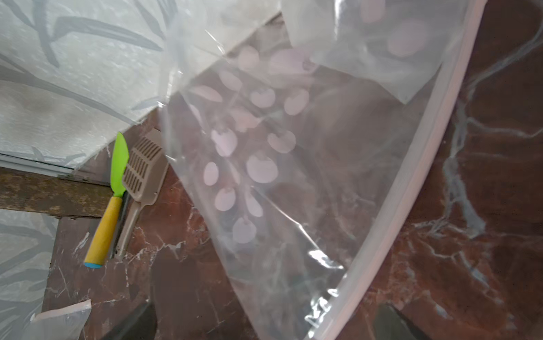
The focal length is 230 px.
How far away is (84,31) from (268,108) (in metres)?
0.27

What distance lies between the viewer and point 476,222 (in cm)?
12.6

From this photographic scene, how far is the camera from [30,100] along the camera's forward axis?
1.321ft

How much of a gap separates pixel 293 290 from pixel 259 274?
3.4 cm

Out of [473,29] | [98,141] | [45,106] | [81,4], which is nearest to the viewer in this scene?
[473,29]

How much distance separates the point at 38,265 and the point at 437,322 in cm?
87.8

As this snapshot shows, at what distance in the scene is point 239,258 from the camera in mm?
211

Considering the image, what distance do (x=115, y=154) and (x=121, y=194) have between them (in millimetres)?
77

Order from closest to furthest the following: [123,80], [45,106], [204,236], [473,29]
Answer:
[473,29] → [204,236] → [123,80] → [45,106]

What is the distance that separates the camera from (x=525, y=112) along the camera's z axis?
0.13m

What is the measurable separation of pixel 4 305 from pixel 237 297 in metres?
0.74

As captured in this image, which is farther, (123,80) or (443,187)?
(123,80)

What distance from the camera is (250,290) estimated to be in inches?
7.73

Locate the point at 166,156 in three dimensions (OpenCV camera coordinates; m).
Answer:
(-0.147, -0.016, 0.317)

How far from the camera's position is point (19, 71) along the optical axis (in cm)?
34.6

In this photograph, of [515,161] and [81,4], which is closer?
[515,161]

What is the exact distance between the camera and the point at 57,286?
0.50 meters

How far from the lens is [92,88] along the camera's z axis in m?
0.39

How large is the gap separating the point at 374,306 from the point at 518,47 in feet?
0.52

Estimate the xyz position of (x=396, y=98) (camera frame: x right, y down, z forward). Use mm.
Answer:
(85, -45, 163)

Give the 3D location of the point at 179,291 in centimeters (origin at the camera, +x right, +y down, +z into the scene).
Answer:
(-10.4, 12.8, 25.1)

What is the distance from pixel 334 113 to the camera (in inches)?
7.38

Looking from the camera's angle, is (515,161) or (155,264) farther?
(155,264)
